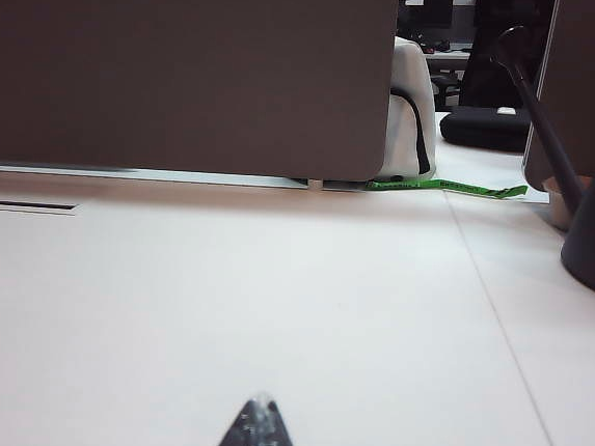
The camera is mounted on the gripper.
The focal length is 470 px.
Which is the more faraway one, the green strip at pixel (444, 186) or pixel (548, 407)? green strip at pixel (444, 186)
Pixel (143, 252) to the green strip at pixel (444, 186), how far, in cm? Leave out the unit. 47.0
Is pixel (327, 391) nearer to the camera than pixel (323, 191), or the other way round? pixel (327, 391)
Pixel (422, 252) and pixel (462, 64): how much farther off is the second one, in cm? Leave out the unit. 294.7
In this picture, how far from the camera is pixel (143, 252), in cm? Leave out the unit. 53.7
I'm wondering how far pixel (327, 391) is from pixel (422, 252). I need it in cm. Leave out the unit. 25.2
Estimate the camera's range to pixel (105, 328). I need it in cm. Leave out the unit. 40.8
